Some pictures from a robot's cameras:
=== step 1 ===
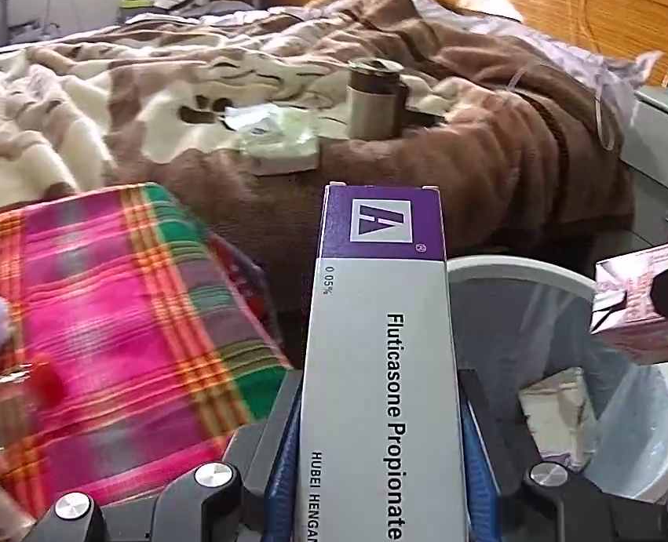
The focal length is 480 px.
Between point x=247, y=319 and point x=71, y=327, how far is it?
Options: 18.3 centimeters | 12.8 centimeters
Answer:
12.8 centimeters
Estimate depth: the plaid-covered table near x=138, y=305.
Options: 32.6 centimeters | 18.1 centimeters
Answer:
32.6 centimeters
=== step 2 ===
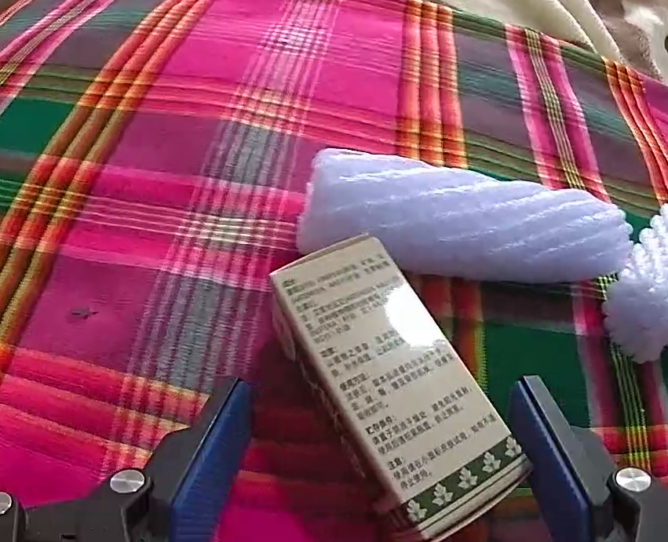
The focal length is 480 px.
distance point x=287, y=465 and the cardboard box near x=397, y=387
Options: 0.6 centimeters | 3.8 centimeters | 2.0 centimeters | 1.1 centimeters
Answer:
3.8 centimeters
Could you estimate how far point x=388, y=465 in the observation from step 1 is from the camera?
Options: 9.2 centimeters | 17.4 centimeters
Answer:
9.2 centimeters
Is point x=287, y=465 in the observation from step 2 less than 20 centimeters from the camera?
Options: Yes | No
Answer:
Yes
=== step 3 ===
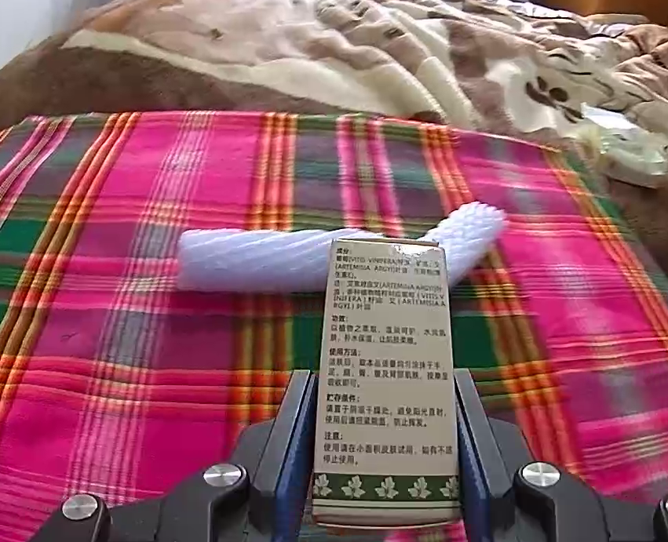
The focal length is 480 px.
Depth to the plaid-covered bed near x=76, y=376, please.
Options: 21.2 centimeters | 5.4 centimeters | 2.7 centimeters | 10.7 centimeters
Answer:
21.2 centimeters
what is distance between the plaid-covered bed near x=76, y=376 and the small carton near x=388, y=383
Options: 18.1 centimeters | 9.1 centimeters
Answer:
18.1 centimeters
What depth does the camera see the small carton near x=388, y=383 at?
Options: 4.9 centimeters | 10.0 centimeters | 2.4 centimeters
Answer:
10.0 centimeters
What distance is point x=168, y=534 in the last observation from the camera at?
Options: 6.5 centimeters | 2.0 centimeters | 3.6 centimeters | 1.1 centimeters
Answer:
6.5 centimeters
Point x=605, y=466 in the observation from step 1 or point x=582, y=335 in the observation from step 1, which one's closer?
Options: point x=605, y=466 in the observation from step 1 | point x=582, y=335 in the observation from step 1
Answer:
point x=605, y=466 in the observation from step 1
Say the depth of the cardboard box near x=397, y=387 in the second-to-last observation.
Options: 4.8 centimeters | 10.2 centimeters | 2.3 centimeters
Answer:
10.2 centimeters
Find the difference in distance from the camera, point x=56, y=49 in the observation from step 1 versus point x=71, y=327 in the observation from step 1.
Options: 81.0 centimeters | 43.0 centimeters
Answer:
81.0 centimeters
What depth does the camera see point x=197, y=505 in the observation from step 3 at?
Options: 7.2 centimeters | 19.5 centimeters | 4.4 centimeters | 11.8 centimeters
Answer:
7.2 centimeters
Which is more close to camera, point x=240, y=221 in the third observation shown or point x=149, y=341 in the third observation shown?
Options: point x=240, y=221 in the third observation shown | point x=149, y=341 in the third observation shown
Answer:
point x=149, y=341 in the third observation shown
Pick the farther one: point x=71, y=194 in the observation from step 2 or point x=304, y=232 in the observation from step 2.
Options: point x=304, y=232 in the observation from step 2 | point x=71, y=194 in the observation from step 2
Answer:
point x=71, y=194 in the observation from step 2
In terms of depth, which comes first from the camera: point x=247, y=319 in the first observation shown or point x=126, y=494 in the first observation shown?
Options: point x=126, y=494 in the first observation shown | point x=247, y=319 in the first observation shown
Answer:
point x=126, y=494 in the first observation shown
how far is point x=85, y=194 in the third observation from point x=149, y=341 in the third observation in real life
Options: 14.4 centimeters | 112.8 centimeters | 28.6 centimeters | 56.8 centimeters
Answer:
14.4 centimeters
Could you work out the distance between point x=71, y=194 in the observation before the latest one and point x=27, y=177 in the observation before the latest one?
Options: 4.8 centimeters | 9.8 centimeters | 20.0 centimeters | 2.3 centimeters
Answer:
2.3 centimeters
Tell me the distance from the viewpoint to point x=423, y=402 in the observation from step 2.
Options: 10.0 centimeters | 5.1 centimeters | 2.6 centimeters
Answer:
10.0 centimeters
